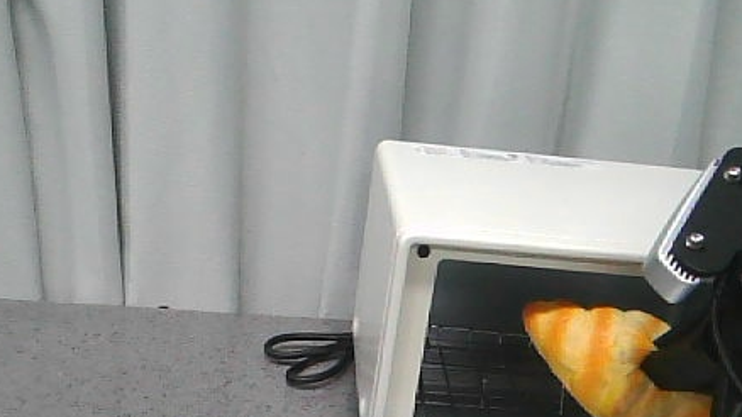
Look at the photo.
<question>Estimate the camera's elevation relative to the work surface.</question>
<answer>37.0 centimetres</answer>
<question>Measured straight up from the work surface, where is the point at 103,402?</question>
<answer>0.0 centimetres</answer>
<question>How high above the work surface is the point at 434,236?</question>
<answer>20.0 centimetres</answer>
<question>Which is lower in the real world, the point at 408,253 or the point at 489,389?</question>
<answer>the point at 489,389</answer>
